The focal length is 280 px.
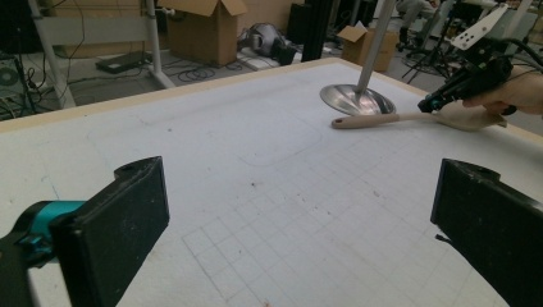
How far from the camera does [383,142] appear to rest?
1.461 feet

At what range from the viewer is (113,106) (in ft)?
1.415

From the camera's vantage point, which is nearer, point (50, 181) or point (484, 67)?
point (50, 181)

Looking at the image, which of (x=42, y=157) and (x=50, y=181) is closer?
(x=50, y=181)

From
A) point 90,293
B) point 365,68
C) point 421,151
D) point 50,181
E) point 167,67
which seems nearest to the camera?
point 90,293

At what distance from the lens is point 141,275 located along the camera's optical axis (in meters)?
0.218

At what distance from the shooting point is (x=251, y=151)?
37.9cm

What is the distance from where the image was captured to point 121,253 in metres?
0.063

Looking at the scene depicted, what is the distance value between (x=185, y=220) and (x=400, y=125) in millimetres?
413

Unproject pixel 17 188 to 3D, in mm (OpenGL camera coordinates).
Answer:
(-253, -35, -274)

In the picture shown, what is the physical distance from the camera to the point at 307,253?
25.4 centimetres

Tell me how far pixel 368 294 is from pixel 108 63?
8.144ft

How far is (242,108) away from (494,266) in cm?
44.1

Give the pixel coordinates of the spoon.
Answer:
(377, 119)

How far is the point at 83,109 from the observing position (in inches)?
16.28

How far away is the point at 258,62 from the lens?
256.9 cm

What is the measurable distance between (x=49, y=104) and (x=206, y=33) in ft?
4.027

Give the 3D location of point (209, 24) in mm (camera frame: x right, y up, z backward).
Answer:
(-498, 1031, -2213)
